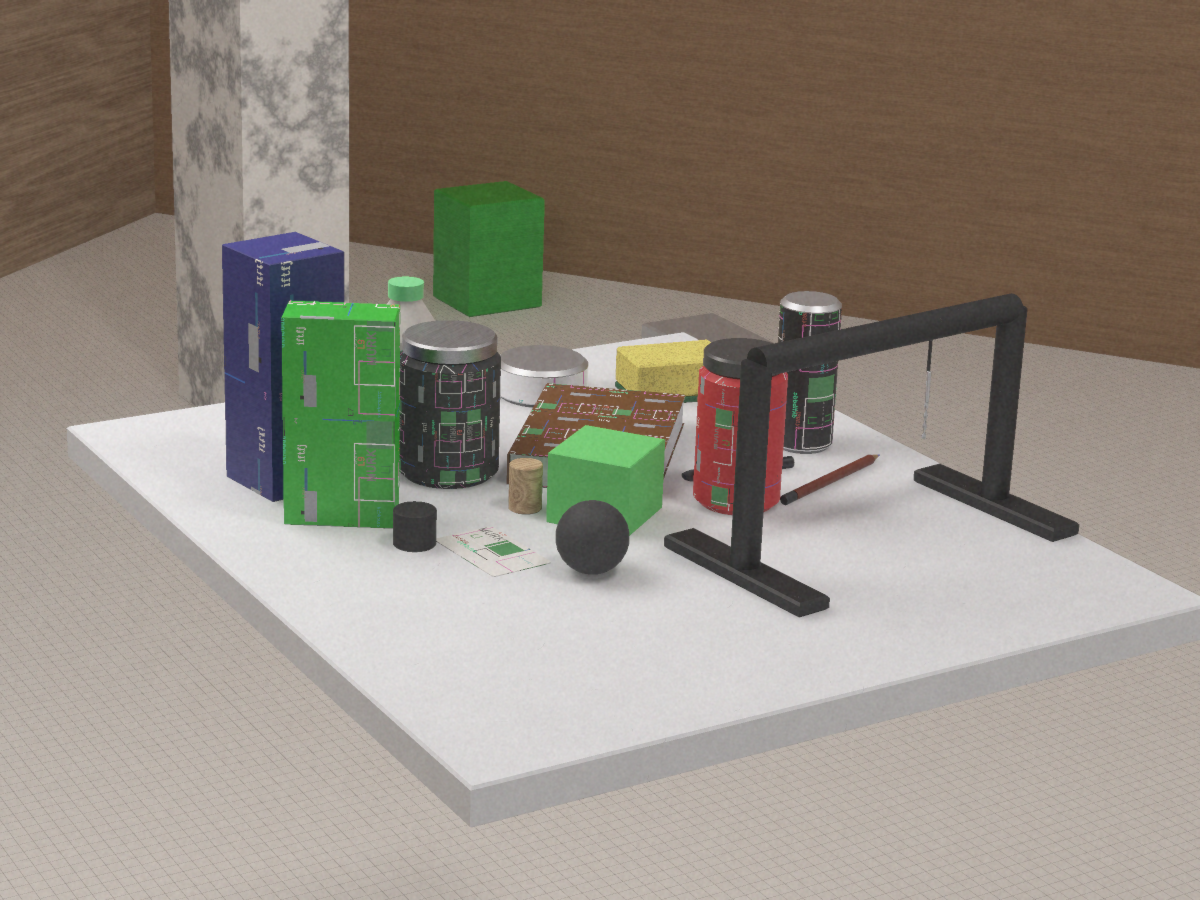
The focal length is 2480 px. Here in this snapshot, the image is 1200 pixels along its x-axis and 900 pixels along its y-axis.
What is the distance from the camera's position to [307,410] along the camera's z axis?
6.326ft

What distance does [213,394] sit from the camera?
454.6 cm

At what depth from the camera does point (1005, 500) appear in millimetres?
2033

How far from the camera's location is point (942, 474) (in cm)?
208.4

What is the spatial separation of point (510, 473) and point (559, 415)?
15.9cm

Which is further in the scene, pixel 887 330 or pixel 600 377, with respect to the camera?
pixel 600 377

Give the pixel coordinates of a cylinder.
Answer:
[525,486]

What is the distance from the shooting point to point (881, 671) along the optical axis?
1.746 metres

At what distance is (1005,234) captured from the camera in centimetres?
513.3

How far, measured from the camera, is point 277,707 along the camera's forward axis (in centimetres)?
348.0

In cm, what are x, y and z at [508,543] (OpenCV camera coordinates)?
(-7.2, 7.3, 194.0)

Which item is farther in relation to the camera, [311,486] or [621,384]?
[621,384]

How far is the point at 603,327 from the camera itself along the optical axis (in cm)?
518.9

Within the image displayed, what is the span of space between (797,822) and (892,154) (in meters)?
2.269

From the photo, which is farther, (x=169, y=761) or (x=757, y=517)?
(x=169, y=761)

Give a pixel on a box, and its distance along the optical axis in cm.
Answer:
(607,473), 194.9 cm

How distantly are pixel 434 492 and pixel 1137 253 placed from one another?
327.1 centimetres

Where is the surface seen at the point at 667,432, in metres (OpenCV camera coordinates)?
(0.058, -0.015, 2.111)

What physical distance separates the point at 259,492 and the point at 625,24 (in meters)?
3.441
